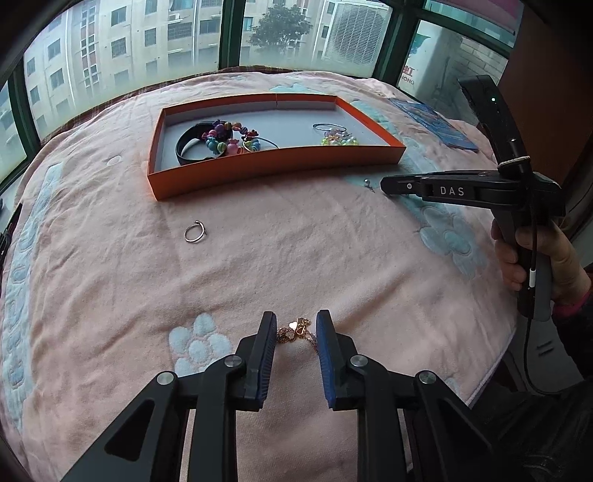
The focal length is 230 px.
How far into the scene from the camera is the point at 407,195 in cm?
23.7

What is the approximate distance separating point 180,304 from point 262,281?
58mm

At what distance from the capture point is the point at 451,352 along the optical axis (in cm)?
13.3

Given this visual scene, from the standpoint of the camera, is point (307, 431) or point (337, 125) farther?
point (337, 125)

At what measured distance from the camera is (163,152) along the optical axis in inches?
8.72

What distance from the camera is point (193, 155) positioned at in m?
0.223

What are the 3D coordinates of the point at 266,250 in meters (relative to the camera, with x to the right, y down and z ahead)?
(-0.023, -0.006, 0.167)

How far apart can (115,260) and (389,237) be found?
23.5 centimetres

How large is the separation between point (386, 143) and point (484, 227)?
186 mm

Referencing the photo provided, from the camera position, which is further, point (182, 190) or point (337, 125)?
point (337, 125)

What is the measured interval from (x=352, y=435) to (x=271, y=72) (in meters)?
0.742

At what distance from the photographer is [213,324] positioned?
13.2 centimetres

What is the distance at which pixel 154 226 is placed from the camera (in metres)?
0.163

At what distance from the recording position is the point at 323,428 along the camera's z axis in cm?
10.2

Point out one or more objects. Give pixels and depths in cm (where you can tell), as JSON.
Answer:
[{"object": "gold chain", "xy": [294, 330]}, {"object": "ring", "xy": [194, 233]}, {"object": "tray", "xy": [266, 170], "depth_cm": 20.9}, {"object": "blanket", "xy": [259, 260], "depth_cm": 16.1}]

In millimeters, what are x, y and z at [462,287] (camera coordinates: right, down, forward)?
(155, 28, 172)

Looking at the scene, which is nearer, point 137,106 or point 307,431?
point 307,431

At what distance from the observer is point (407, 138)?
349 millimetres
